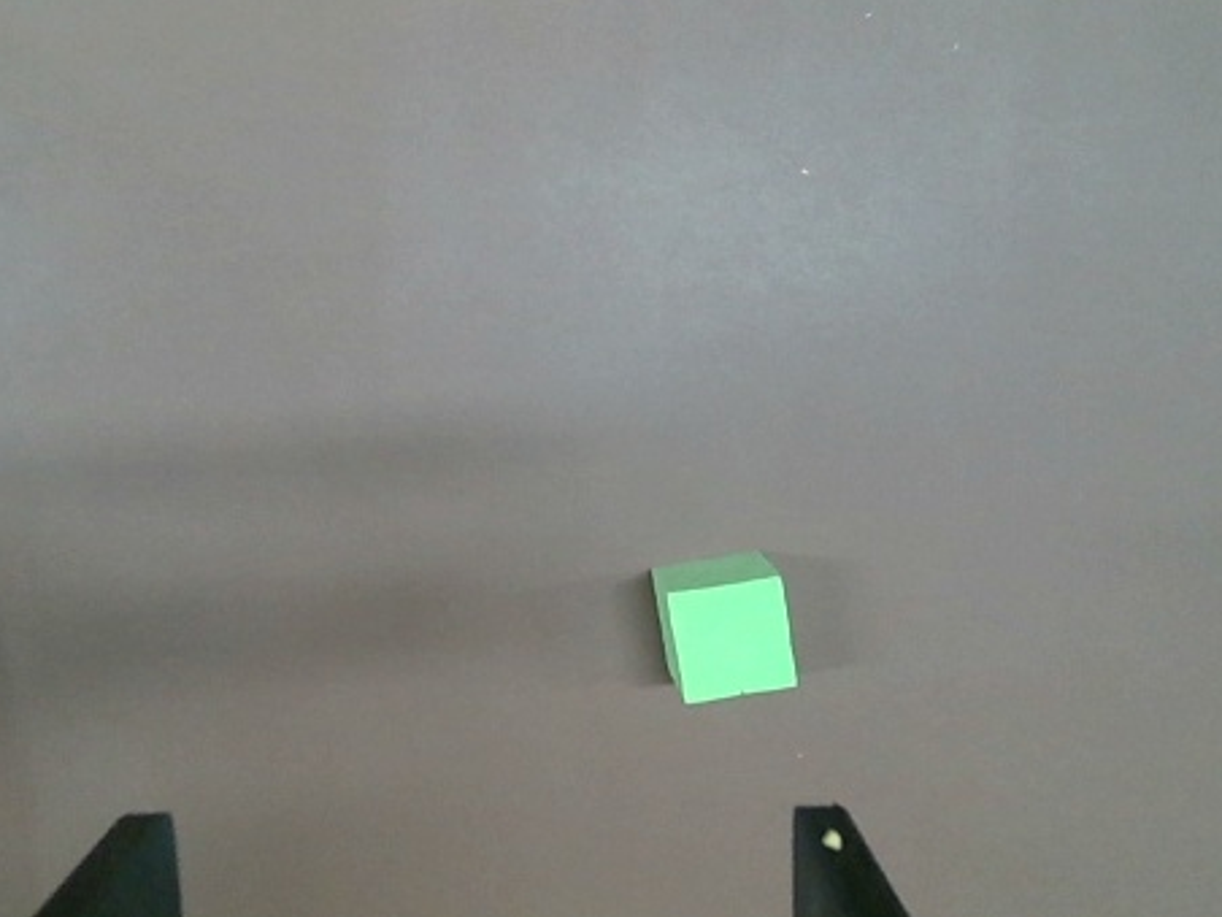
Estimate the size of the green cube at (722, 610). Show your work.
Real size ~ 7.4 cm
Edges: (714, 557), (737, 696)
Apparent size = sqrt((737 - 714)**2 + (696 - 557)**2) = 141 px
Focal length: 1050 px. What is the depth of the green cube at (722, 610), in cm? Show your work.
Distance from the camera = focal length * real size / apparent size = 1050 * 7.4 / 141 = 55.1 cm
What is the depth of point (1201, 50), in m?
0.554
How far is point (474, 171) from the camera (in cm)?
56.2
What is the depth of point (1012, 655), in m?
0.594
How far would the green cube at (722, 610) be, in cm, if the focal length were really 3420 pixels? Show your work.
Distance from the camera = focal length * real size / apparent size = 3420 * 7.4 / 141 = 179.5 cm
